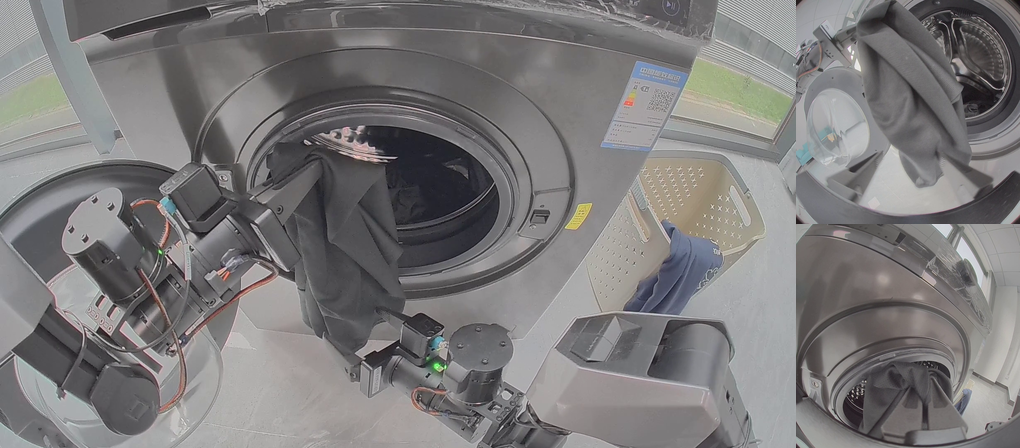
[request] Say how far the spot at (953,267) is from the spot at (985,367).
Options: 2424 millimetres | 1174 millimetres
[reply] 2424 millimetres
[request] Quick one: depth of the spot at (915,302)?
Options: 47 millimetres | 102 millimetres | 69 millimetres
[reply] 102 millimetres
[request] The spot at (867,362) — depth?
Options: 106 millimetres | 67 millimetres
[reply] 106 millimetres
[request] depth from camera for the spot at (875,344)
Options: 110 millimetres | 336 millimetres | 192 millimetres
[reply] 110 millimetres
[request] Of the spot at (985,367) and the spot at (936,343), which has the smaller depth?
Options: the spot at (936,343) | the spot at (985,367)
[reply] the spot at (936,343)
